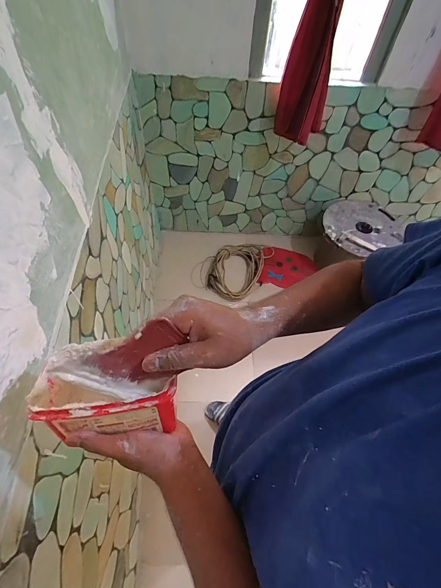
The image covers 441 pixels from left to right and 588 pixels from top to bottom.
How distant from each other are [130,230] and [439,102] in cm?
166.8

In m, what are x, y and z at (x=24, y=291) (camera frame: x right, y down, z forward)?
(-0.304, -0.005, 0.439)

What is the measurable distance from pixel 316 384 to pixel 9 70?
1.933ft

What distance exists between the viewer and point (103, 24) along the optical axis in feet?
2.719

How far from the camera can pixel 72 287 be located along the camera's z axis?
1.980ft

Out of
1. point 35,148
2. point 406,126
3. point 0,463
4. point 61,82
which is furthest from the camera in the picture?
point 406,126

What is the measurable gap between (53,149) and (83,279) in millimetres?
273

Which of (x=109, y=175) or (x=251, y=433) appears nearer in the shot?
(x=251, y=433)

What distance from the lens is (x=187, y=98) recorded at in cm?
130.2

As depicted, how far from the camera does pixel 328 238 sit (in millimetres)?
1754

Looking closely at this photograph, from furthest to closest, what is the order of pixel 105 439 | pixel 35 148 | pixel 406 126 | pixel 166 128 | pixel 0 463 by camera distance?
pixel 406 126, pixel 166 128, pixel 35 148, pixel 0 463, pixel 105 439

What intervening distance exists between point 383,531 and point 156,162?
5.672 ft

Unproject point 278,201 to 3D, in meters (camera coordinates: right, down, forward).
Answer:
(0.395, -0.624, 1.916)

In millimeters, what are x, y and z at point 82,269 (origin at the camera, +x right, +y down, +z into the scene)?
(-323, -56, 662)

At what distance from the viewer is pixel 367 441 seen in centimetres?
19.6

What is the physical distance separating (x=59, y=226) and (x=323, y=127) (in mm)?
1496

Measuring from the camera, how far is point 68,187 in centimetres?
59.2

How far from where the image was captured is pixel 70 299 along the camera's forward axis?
59.6cm

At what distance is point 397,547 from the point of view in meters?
0.154

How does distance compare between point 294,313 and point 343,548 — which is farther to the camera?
point 294,313

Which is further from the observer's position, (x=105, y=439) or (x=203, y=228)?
(x=203, y=228)

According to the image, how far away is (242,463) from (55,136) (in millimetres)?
643

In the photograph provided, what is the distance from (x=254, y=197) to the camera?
6.143 ft
